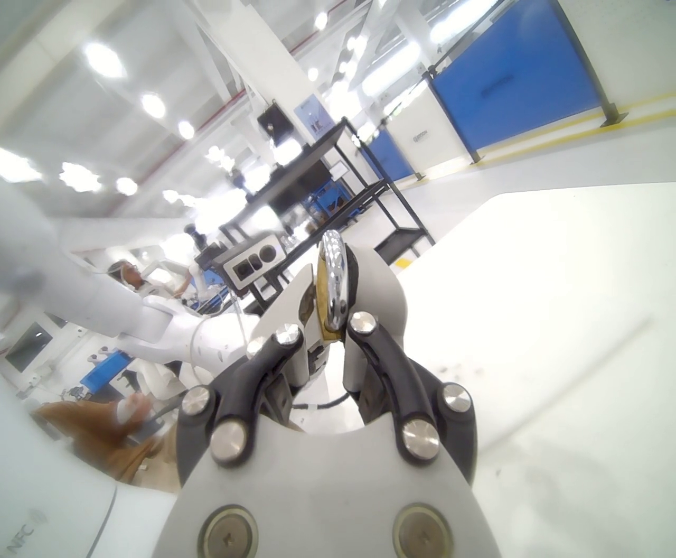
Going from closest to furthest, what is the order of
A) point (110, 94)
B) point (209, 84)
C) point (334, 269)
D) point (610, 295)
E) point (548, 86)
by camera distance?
point (334, 269) → point (610, 295) → point (548, 86) → point (110, 94) → point (209, 84)

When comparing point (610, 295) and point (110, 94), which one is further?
point (110, 94)

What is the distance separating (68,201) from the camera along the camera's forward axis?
12.864 feet

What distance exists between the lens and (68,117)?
2895 millimetres

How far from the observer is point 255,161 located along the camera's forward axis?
529.9 centimetres

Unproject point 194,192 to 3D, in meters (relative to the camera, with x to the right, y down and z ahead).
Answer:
(-3.112, -1.647, 5.426)

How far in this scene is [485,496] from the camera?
0.676ft

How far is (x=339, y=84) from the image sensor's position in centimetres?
492.4

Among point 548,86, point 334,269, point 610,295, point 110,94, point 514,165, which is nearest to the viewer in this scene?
point 334,269

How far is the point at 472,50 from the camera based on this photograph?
6.739 ft

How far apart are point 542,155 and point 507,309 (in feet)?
7.694

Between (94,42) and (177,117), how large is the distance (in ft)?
6.175

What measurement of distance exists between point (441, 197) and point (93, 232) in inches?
232.24

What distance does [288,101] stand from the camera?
324.1 centimetres

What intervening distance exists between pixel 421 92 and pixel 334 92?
2.769 meters

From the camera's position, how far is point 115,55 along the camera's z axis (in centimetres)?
270.3

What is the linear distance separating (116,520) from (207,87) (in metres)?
5.591

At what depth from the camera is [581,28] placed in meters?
1.359

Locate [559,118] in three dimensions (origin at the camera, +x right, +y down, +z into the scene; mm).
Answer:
(1785, -1204, 1916)

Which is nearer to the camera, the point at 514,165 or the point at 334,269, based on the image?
the point at 334,269

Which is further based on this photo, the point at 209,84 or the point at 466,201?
the point at 209,84

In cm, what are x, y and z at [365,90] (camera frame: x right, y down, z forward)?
(54.2, -348.3, 488.0)

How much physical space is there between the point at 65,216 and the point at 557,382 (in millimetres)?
6366
